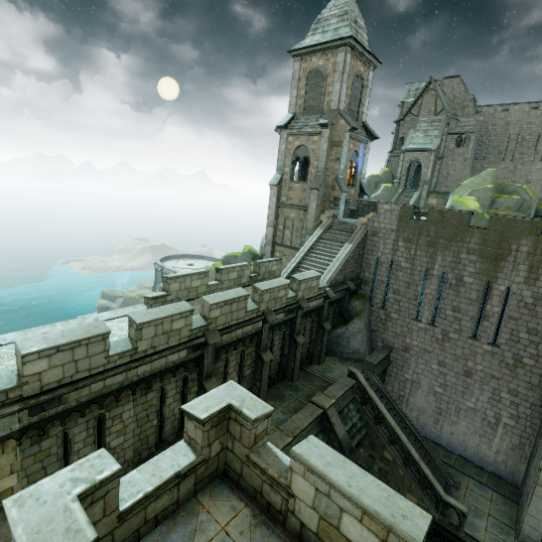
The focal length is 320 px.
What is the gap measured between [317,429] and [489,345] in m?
11.6

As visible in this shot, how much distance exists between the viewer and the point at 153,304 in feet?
46.9

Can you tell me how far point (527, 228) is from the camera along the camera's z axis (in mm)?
17203

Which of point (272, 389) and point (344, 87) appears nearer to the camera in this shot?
point (272, 389)

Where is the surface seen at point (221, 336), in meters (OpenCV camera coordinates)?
(-2.05, 2.65, 13.15)

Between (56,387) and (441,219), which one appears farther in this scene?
(441,219)

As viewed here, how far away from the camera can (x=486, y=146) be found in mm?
46753

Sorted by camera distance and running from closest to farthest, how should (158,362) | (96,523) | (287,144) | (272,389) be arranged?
(96,523)
(158,362)
(272,389)
(287,144)

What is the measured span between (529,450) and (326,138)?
75.6 feet

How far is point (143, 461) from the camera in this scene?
39.4ft

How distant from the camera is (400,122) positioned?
50.8m

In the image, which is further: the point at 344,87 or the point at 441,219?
the point at 344,87

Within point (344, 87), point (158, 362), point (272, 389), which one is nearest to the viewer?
point (158, 362)

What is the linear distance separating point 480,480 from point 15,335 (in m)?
23.8

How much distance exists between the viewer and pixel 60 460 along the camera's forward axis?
9.49 meters

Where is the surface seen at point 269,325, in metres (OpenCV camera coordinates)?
(-0.10, 2.60, 15.60)

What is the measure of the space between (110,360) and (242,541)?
6315 mm

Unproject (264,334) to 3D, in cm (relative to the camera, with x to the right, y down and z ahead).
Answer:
(-34, 301, 1552)

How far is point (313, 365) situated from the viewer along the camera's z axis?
2067cm

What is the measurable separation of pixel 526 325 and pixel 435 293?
4.63 m

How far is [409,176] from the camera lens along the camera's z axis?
168 ft

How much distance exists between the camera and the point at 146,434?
1180 cm

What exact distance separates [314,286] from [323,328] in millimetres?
3218
